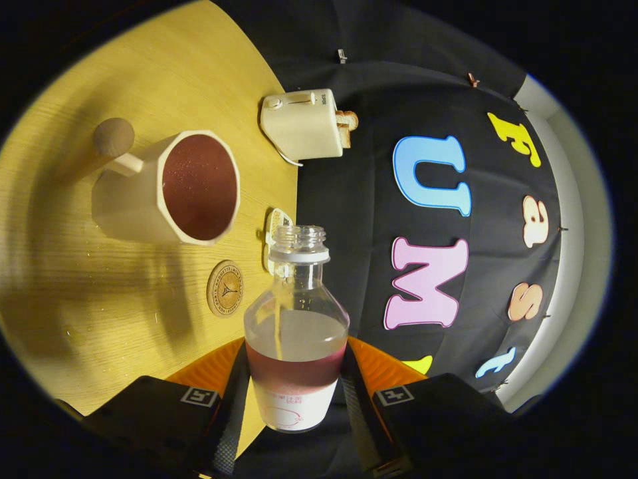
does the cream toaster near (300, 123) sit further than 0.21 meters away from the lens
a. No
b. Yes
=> b
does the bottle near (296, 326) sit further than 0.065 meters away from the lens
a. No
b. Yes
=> b
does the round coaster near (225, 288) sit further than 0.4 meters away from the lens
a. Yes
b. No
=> b
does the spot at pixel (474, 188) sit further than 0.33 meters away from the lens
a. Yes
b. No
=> a
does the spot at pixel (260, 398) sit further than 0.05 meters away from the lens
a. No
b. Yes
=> b
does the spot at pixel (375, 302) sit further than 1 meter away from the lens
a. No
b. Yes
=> a
